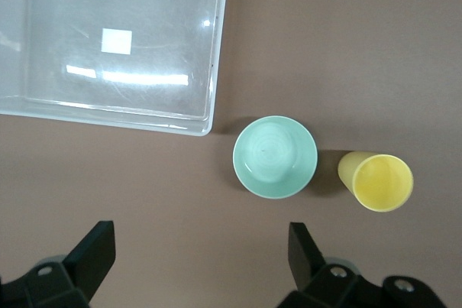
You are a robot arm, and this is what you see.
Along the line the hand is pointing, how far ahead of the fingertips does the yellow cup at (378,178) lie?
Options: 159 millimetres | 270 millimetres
270 millimetres
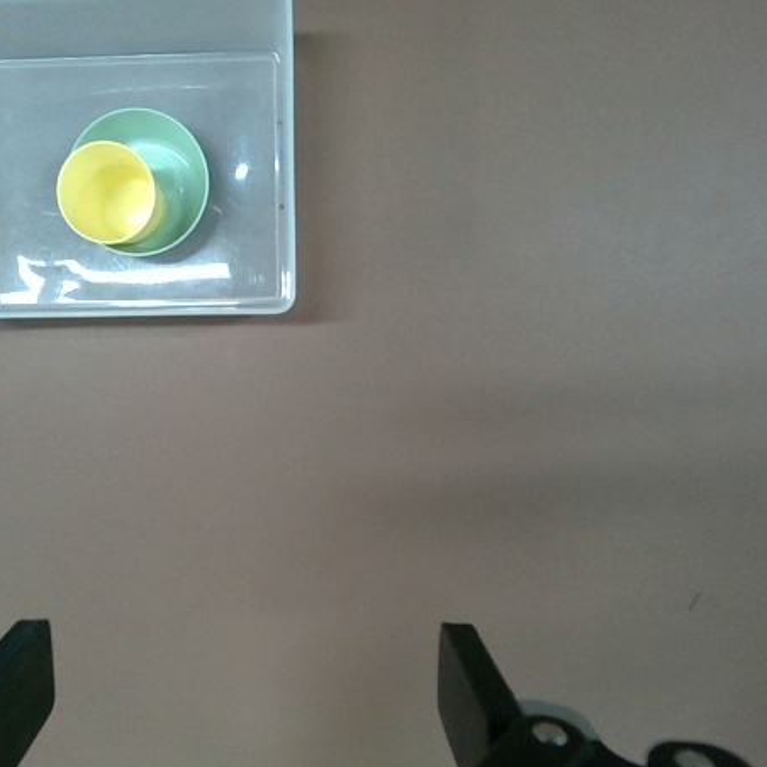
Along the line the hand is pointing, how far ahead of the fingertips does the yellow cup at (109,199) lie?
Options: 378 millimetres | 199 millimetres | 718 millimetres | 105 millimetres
378 millimetres
